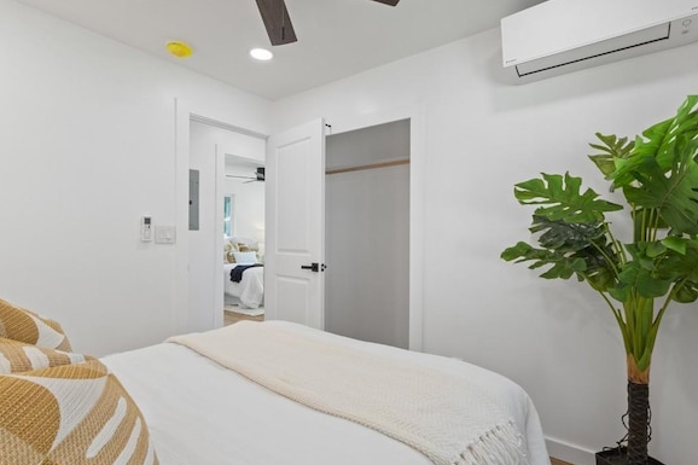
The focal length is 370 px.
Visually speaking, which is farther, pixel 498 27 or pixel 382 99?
pixel 382 99

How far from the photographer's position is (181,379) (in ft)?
4.42

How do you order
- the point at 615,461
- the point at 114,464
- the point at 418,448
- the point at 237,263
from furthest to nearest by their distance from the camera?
the point at 237,263 → the point at 615,461 → the point at 418,448 → the point at 114,464

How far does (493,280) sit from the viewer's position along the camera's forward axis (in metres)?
2.23

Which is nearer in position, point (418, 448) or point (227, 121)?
point (418, 448)

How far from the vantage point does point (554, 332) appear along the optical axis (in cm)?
202

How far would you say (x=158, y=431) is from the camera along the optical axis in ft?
3.29

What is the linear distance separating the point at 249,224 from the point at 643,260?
7.03m

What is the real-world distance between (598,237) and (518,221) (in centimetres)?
55

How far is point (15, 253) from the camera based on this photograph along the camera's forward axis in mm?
2113

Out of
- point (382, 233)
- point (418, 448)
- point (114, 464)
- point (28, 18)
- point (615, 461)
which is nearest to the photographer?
point (114, 464)

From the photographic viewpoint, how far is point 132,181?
259cm

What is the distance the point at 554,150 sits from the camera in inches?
80.8

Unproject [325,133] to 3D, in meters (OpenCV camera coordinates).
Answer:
(-0.18, -0.78, 2.96)

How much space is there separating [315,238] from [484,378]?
1811 millimetres

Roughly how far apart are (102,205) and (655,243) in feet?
9.56

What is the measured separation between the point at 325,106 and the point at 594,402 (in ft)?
9.10

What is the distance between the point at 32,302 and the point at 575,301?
302 cm

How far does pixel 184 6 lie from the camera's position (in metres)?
2.13

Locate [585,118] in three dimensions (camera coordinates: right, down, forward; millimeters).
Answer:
(1276, -612, 1964)

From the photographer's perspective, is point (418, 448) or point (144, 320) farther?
point (144, 320)

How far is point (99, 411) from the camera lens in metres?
0.62

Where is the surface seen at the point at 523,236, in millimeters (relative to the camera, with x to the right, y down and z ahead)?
(1016, 22, 2120)
